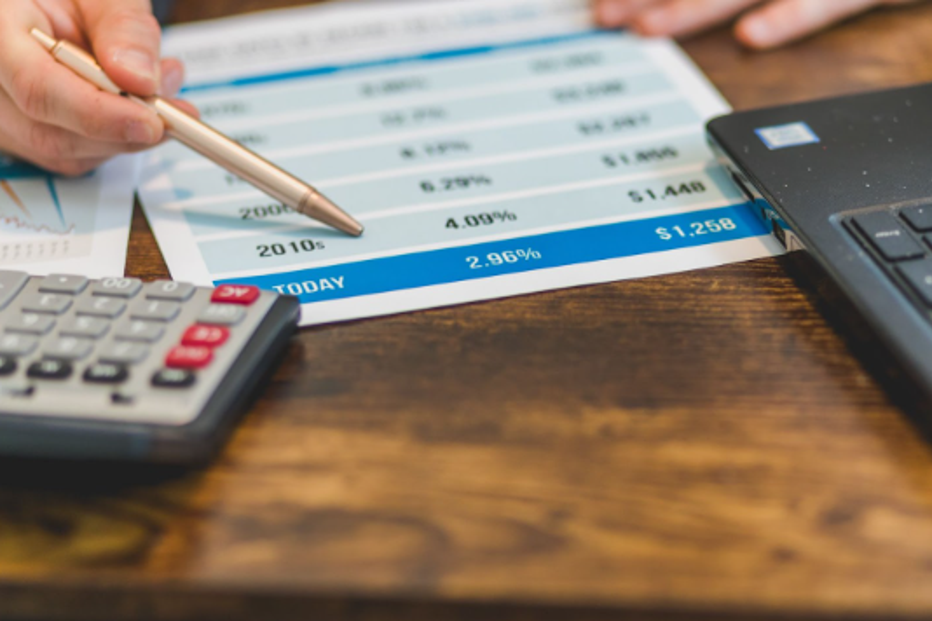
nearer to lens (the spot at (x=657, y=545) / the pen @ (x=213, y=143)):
the spot at (x=657, y=545)
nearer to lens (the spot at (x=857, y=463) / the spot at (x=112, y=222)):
the spot at (x=857, y=463)
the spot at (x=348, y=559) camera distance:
36.4 cm
